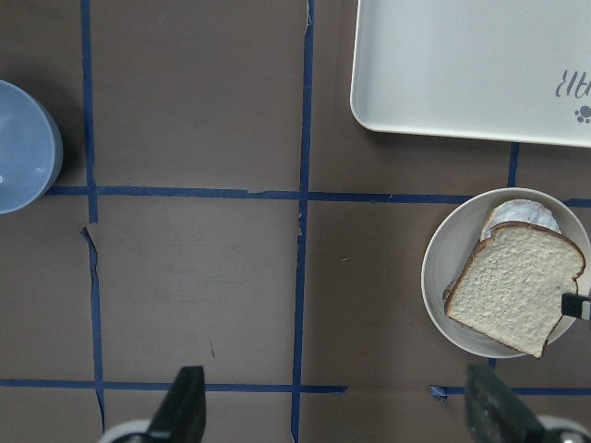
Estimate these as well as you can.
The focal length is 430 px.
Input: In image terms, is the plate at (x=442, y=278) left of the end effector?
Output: No.
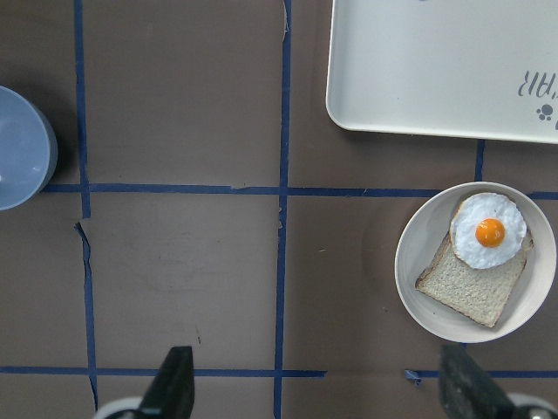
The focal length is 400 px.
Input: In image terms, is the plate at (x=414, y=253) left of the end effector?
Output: No.
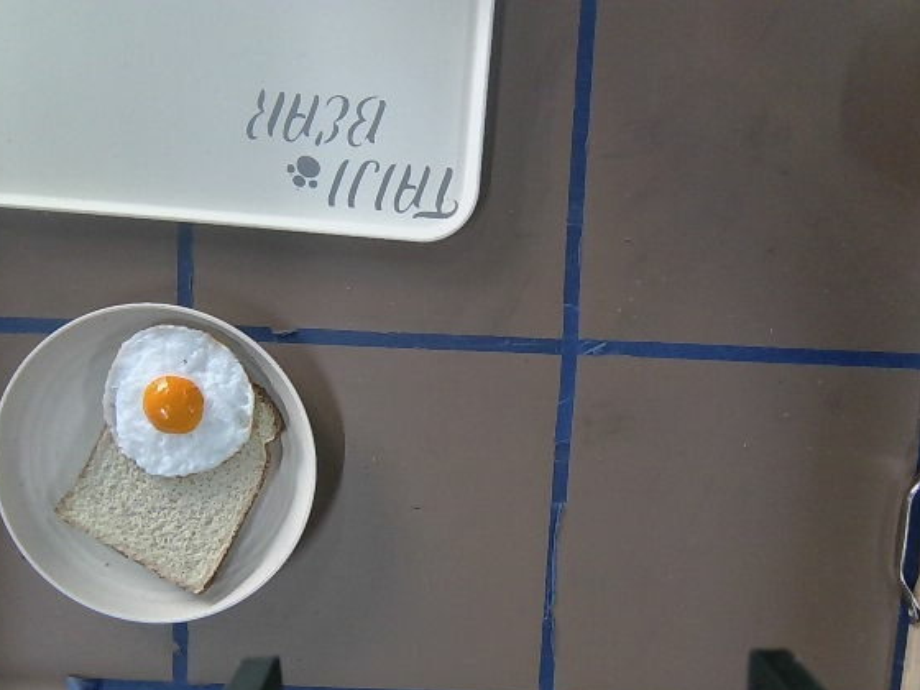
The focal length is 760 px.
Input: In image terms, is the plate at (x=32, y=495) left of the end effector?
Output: Yes.
